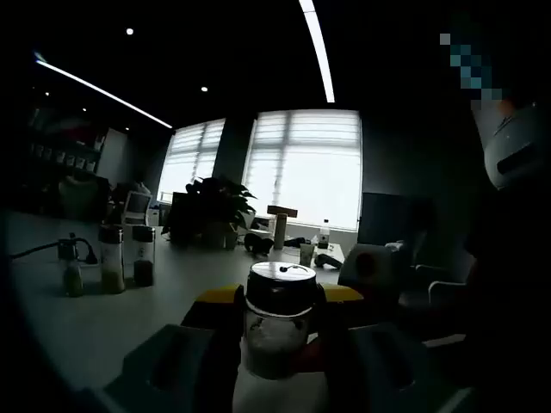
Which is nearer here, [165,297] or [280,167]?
[165,297]

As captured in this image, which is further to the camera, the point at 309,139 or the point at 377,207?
the point at 309,139

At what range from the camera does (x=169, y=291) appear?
0.955 feet

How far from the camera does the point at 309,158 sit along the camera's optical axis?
2.46 m

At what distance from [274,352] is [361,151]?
2528mm

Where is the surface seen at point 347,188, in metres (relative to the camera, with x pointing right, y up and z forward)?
(0.856, 0.232, 2.238)

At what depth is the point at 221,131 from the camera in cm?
302.8

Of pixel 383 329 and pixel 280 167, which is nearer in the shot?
pixel 383 329

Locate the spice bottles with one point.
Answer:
(108,258)

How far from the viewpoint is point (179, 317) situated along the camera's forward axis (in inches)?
8.49

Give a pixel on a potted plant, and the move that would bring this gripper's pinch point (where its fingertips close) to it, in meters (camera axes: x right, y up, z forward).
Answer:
(211, 206), offset (-0.351, 0.045, 0.744)

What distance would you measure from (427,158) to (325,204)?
1.66m

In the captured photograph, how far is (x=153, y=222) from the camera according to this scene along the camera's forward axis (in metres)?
2.50

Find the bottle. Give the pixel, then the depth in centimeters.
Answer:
(277,323), 8.6 centimeters

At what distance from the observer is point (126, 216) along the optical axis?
1.76 m

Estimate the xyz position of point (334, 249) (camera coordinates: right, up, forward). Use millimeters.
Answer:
(387, -322, 1259)

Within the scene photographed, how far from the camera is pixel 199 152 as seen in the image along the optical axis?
3201 millimetres

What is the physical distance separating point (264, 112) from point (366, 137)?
5.539 ft

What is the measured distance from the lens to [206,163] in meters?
3.09

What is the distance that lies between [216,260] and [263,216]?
194.3 cm
